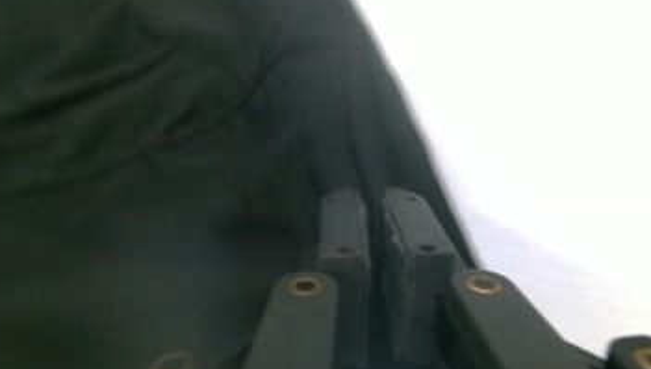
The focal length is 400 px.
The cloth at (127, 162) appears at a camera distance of 170 mm.
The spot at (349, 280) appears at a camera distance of 76 mm.
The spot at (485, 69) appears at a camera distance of 166 mm.
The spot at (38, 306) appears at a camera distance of 135 mm.
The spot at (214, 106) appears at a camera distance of 176 mm.
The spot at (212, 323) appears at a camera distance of 115 mm.
